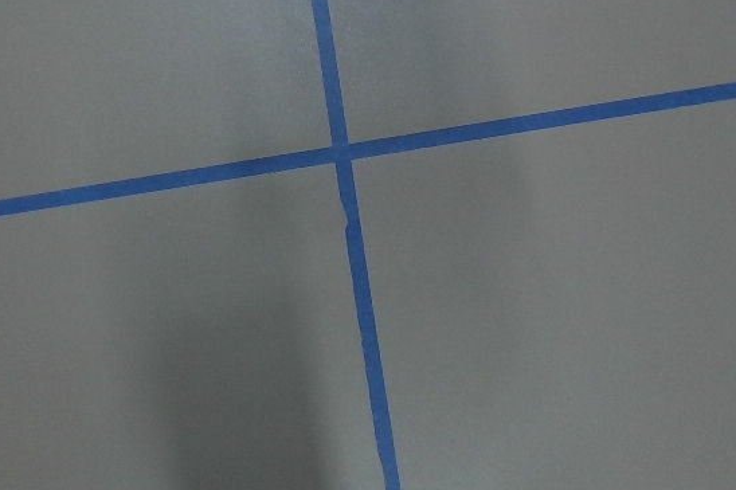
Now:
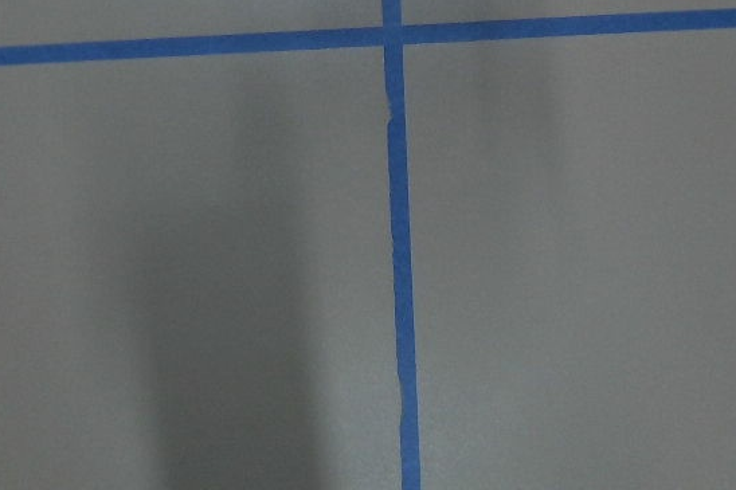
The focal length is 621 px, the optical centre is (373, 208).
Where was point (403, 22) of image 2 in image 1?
[350, 140]
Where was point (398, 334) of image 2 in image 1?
[374, 417]
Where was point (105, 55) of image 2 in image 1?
[97, 196]
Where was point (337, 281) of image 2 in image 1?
[315, 373]
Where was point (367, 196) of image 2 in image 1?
[334, 294]
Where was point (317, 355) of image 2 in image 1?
[303, 444]
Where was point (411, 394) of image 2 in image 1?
[393, 472]
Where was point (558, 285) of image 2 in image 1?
[513, 356]
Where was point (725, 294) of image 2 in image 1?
[665, 348]
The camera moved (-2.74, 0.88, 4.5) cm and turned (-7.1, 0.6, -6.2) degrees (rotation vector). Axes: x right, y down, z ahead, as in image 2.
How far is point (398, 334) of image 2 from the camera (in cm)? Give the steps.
Same point in image 1: (374, 417)
Lens distortion: small
With the camera's turn undone = (374, 417) rotated by (7.1, -0.6, 6.2) degrees = (350, 333)
Parallax in x = 350 − 398 = -48 px
Pixels from centre = 350 − 373 = -23 px
Depth = (focal length × move right − pixels from centre × move ahead) / parallax = (621 × (-2.74) − (-23) × 4.5) / (-48) = (-1701.54 − (-103.5)) / (-48) = -1598.04 / (-48) = 33.3 cm
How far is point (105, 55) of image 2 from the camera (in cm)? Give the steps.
Same point in image 1: (97, 196)
Lens distortion: small
With the camera's turn undone = (97, 196) rotated by (7.1, -0.6, 6.2) degrees = (93, 88)
Parallax in y = 88 − 55 = 33 px
Pixels from centre = 88 − 208 = -120 px
Depth = (focal length × move down − pixels from centre × move ahead) / parallax = (621 × 0.88 − (-120) × 4.5) / 33 = (546.48 − (-540)) / 33 = 1086.48 / 33 = 32.9 cm
